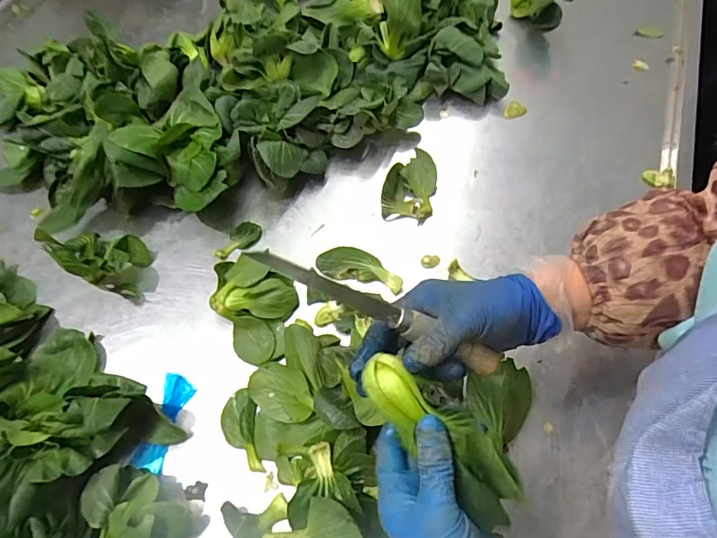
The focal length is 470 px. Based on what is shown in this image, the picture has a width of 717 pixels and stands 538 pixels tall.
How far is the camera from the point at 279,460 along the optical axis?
446mm

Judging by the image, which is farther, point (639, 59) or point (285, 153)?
point (639, 59)

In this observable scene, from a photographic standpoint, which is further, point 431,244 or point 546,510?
point 431,244

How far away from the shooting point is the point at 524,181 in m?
0.579

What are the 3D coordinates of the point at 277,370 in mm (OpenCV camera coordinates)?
(-82, 104, 476)

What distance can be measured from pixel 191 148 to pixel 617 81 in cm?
57.2

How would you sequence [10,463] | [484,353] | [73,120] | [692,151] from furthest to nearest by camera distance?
1. [73,120]
2. [692,151]
3. [10,463]
4. [484,353]

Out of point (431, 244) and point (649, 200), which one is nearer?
point (649, 200)

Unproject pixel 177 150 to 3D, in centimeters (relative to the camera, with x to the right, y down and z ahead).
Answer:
(-21.4, -14.0, 55.2)

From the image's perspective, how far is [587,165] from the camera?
58.5 cm

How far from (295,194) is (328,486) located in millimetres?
342

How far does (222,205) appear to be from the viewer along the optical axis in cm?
60.7

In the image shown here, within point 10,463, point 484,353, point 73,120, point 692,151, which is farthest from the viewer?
point 73,120

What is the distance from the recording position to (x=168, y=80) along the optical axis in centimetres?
58.9

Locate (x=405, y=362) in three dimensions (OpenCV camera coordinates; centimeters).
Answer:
(3.0, 6.1, 30.2)

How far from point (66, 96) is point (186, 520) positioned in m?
0.551

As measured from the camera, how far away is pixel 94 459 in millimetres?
419

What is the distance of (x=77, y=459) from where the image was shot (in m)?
0.409

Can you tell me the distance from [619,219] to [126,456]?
0.482m

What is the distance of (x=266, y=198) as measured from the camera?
59.3 centimetres

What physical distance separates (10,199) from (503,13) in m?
0.909

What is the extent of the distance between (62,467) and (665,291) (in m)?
0.492

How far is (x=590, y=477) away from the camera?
0.425 m
